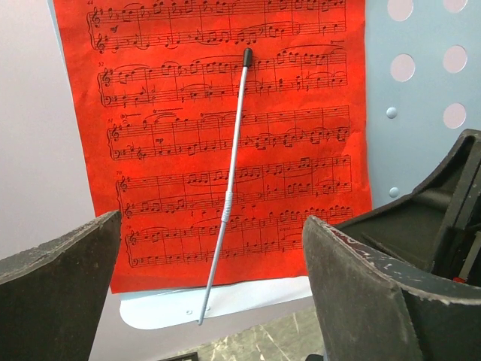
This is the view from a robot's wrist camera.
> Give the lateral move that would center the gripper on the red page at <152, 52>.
Left 4 cm
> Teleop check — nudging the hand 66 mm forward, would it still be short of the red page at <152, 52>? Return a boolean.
True
